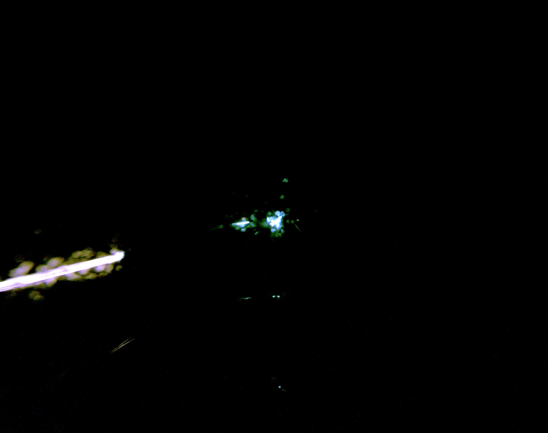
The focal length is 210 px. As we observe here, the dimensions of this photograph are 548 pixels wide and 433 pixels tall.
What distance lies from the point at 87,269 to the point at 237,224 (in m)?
29.5

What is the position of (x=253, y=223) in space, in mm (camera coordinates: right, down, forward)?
(-4028, 1334, 34006)

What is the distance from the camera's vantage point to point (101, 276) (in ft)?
14.0

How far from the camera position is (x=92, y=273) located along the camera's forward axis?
417cm

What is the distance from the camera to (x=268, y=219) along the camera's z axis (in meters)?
61.8

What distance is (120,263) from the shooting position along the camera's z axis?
4.34 metres

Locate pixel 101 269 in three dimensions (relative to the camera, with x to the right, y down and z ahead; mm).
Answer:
(-3632, 1094, 4224)

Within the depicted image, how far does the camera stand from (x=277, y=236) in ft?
51.3

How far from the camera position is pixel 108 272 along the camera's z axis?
4.22 meters

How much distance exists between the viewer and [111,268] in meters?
4.25

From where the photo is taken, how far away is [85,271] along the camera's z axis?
4.15 metres

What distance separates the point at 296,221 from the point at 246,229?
42.8 ft

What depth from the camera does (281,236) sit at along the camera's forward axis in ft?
52.1

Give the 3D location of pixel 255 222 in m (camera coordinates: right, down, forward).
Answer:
(-3.79, 1.11, 34.06)
